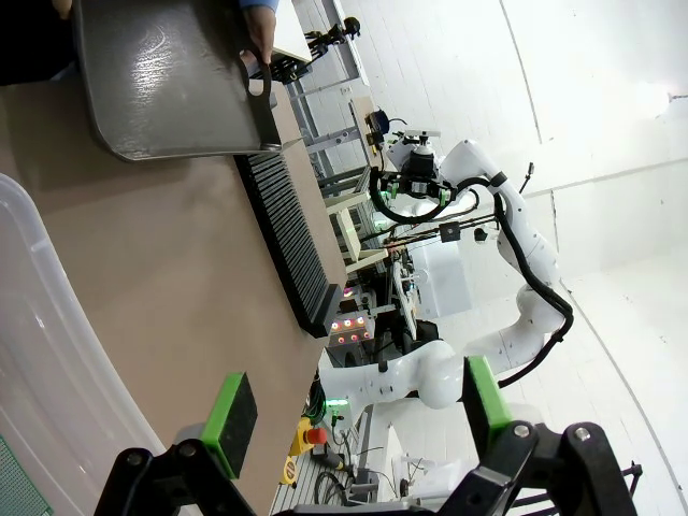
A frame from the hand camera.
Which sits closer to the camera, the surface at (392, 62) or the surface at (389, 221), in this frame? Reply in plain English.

Comparing the surface at (392, 62) and the surface at (389, 221), the smaller distance from the camera belongs to the surface at (389, 221).

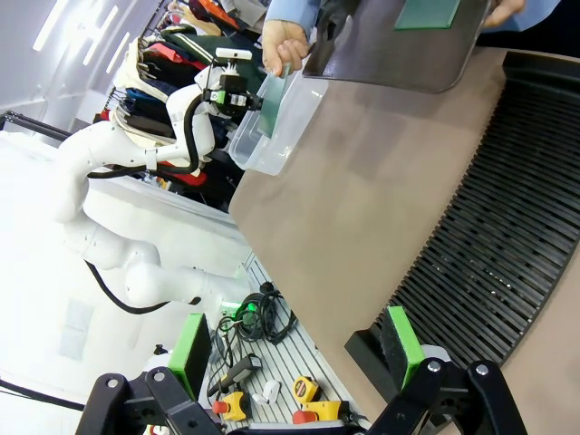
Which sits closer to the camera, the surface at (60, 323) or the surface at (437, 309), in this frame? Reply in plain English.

Comparing the surface at (60, 323) and the surface at (437, 309), the smaller distance from the camera belongs to the surface at (437, 309).

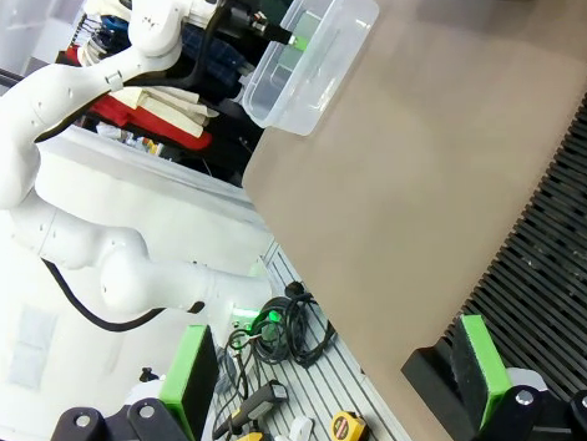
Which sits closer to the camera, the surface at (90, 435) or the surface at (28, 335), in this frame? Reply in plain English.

Comparing the surface at (90, 435) and the surface at (28, 335), the smaller distance from the camera belongs to the surface at (90, 435).

